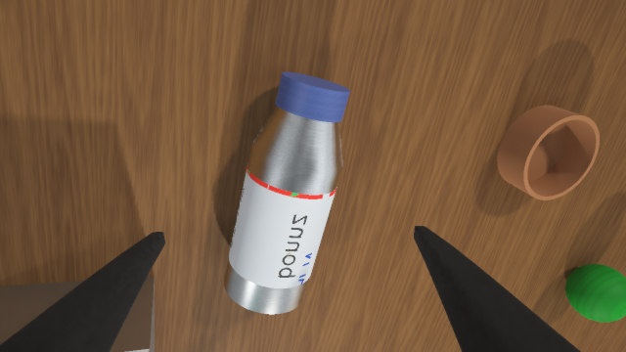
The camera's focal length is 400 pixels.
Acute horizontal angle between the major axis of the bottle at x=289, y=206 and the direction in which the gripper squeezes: 74 deg
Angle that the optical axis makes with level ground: 59 deg
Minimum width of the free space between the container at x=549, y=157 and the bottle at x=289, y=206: 0.113 m
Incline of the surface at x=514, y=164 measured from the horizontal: 90 deg
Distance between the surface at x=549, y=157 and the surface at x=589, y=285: 0.111 m
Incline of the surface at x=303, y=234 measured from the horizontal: 12 deg
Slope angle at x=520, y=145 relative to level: 90 deg
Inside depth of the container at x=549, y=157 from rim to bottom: 0.020 m
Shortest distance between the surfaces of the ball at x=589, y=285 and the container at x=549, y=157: 0.094 m
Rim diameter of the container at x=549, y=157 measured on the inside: 0.048 m
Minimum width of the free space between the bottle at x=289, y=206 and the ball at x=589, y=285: 0.223 m
